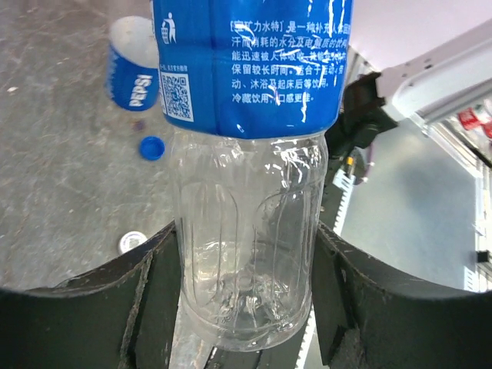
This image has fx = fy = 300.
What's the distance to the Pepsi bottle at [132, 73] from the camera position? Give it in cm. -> 27.3 centimetres
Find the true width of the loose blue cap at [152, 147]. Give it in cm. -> 3.1 centimetres
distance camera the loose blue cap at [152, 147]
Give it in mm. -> 390 millimetres
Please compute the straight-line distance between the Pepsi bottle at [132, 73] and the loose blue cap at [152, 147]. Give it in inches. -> 5.1 inches
